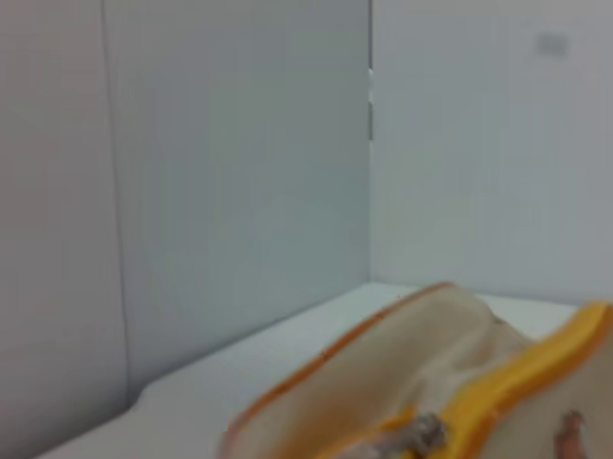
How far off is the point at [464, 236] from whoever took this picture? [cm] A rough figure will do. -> Approx. 93 cm.
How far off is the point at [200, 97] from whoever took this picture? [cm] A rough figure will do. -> Approx. 70 cm.
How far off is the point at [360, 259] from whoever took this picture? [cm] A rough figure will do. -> Approx. 100 cm.
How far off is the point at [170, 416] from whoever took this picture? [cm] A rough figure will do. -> Approx. 59 cm.
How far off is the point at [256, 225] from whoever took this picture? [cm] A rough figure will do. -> Approx. 80 cm.
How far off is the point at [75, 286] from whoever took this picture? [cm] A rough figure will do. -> Approx. 59 cm.
